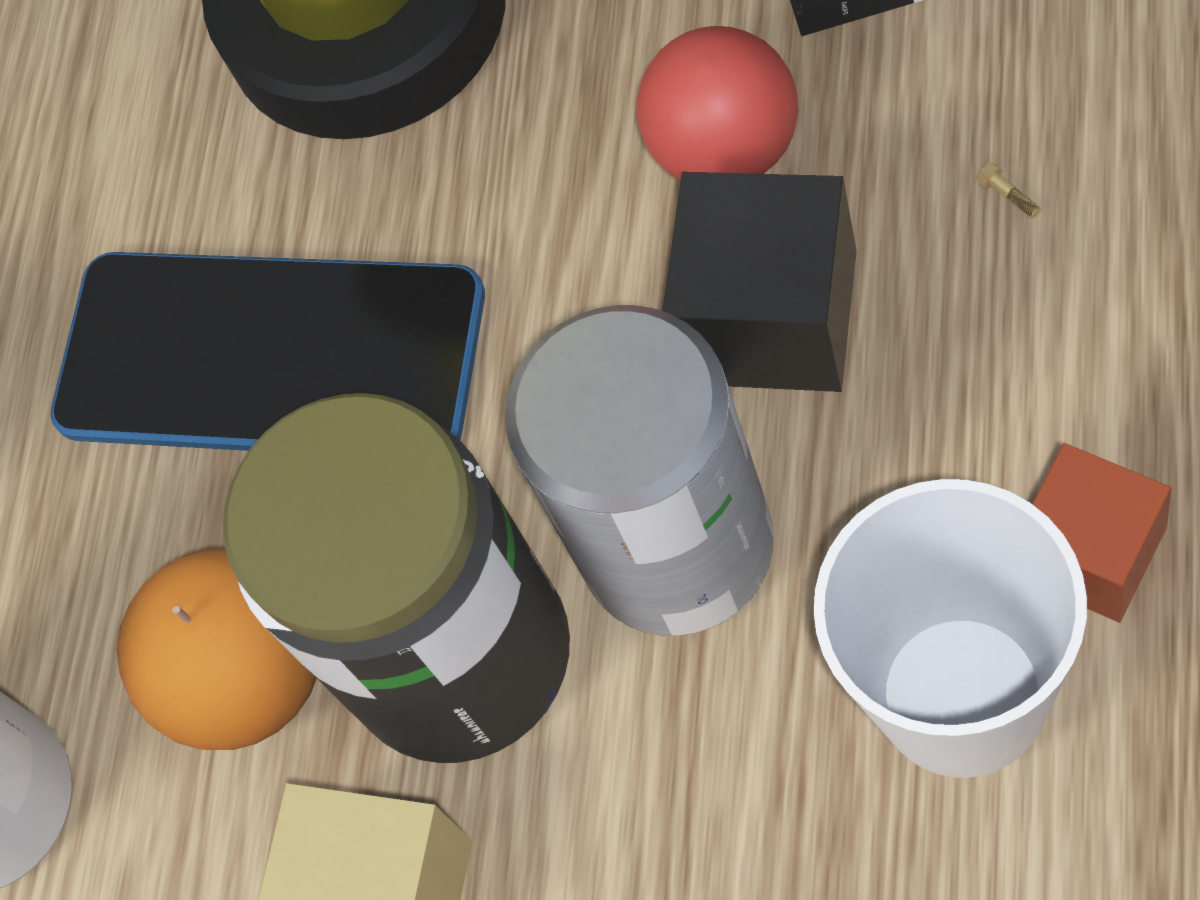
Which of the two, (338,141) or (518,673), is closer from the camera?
(518,673)

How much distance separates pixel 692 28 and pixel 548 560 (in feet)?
0.702

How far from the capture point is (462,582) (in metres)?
0.649

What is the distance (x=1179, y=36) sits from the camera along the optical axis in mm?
811

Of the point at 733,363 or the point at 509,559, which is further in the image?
the point at 733,363

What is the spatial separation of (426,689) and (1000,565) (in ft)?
0.585

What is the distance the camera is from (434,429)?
65.0cm

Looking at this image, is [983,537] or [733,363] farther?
[733,363]

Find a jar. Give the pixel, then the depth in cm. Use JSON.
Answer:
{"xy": [397, 577], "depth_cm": 63.5}

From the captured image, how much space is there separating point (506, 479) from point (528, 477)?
133 millimetres

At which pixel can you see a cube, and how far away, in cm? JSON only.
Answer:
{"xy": [1105, 523], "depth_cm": 70.9}

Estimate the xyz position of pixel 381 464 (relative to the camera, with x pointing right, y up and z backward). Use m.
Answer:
(-0.062, -0.004, -0.649)

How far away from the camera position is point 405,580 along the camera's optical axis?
2.079 ft

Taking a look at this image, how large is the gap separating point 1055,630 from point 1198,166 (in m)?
0.199

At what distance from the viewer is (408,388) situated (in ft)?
2.641

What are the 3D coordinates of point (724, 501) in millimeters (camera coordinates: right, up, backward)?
(37, -15, -683)

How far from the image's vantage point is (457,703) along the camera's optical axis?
699 millimetres

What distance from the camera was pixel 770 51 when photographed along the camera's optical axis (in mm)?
788

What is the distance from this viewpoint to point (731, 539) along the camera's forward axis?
2.316 ft
